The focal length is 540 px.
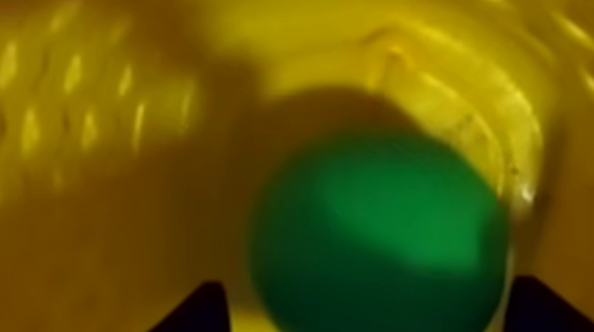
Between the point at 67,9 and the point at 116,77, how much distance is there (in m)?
0.031

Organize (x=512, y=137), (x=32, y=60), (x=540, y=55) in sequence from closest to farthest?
(x=32, y=60)
(x=540, y=55)
(x=512, y=137)

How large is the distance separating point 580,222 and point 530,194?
0.020 m

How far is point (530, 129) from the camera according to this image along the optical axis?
0.527ft

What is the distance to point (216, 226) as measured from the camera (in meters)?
0.184

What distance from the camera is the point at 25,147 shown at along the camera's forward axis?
0.424 ft

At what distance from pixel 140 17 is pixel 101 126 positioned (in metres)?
0.034

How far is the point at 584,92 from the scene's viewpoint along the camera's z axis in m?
0.140

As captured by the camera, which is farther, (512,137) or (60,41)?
(512,137)

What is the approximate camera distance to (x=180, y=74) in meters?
0.163

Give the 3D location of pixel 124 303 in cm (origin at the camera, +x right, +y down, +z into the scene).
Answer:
(-5.9, 4.6, 17.2)

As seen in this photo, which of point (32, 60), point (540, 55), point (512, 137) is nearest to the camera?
point (32, 60)

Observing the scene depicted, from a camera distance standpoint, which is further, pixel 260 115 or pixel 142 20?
pixel 260 115

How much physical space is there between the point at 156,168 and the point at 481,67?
10.8 cm

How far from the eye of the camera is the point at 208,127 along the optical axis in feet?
0.575

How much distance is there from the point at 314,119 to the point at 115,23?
73 mm

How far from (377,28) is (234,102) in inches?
2.02

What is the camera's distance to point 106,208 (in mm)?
162

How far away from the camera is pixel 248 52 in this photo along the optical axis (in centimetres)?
16.9

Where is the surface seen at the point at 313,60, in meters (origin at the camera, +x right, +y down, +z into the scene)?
(0.005, -0.034, 0.171)

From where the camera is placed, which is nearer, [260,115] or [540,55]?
[540,55]

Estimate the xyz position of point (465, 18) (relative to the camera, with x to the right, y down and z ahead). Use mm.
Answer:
(49, -44, 150)

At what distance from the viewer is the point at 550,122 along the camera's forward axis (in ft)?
0.510
